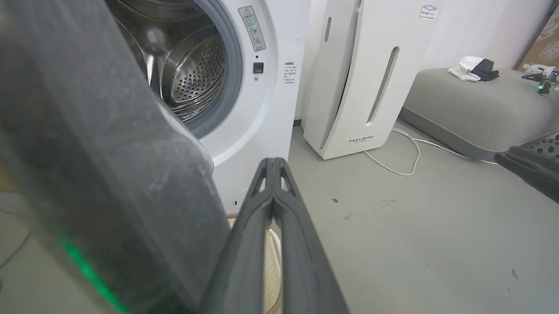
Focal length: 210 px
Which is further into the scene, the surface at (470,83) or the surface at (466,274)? The surface at (470,83), by depth.
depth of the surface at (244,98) I'd estimate 484 millimeters.
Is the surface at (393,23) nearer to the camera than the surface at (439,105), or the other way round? The surface at (393,23) is nearer.
